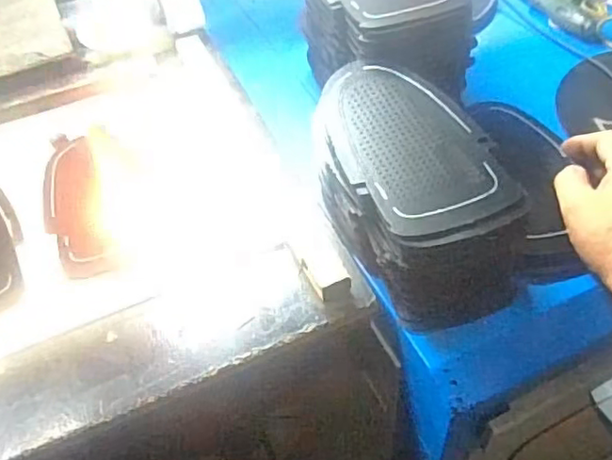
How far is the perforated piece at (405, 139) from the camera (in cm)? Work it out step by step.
Opposite edges: (335, 73), (475, 223)
Physical size ≈ 14.2 cm
Size in the image = √((475 − 335)² + (223 − 73)²) = 205 px
Focal length ≈ 610 px
Depth = focal length × physical size / size in the image = 610 × 14.2 / 205 = 42.3 cm
